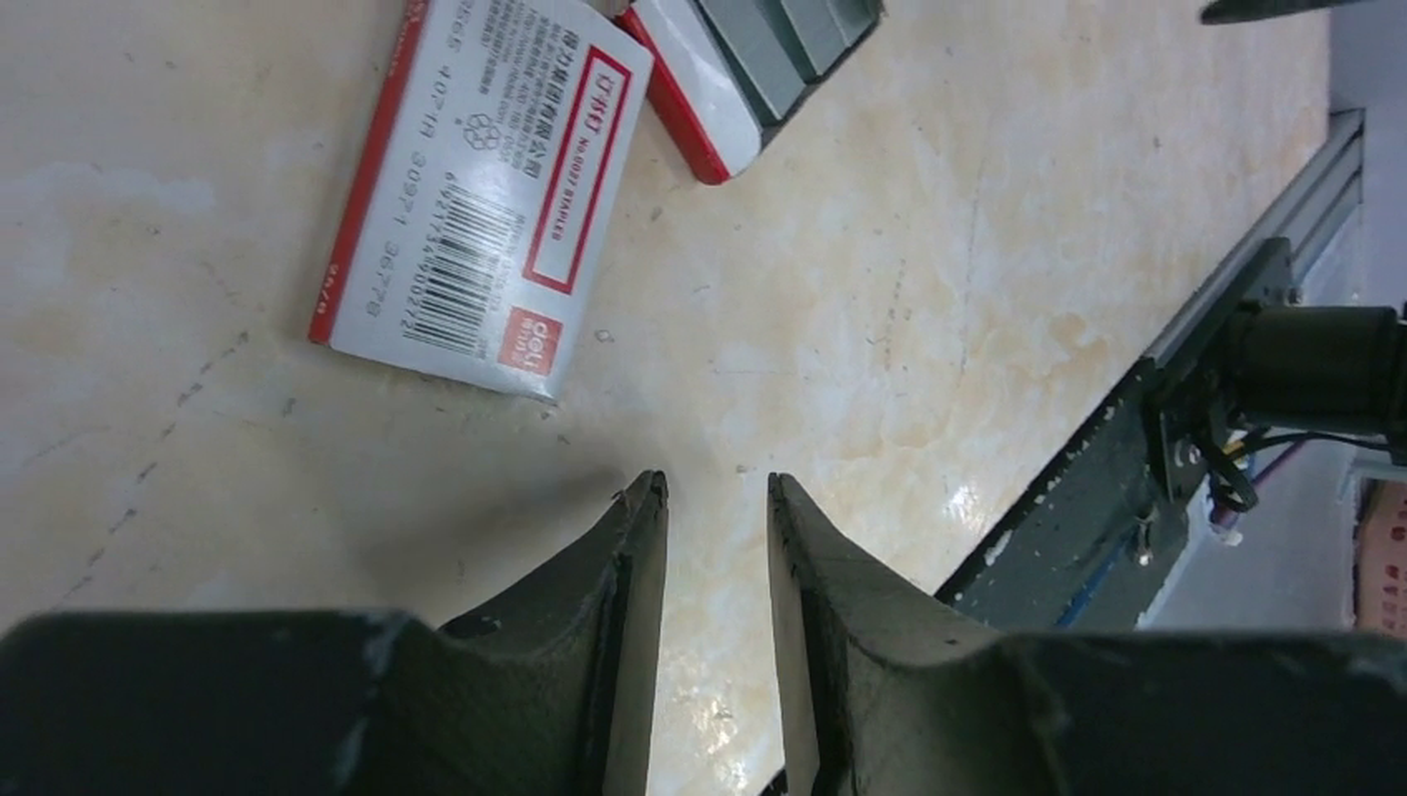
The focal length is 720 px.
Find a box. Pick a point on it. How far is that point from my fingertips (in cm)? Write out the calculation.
Where the fingertips would meet: at (715, 491), depth ≈ 14.9 cm
Box: at (462, 269), depth ≈ 11.5 cm
Ahead = object depth − fingertip depth = 11.5 − 14.9 = -3.4 cm
Right of the fingertips ≈ -4.1 cm
Down from the fingertips ≈ -4.0 cm
Total distance = √(ahead² + right² + down²) = √((-3.4)² + (-4.1)² + (-4.0)²) = 6.7 cm
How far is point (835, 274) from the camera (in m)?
0.189
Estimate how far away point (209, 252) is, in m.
0.103
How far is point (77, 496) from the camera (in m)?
0.097
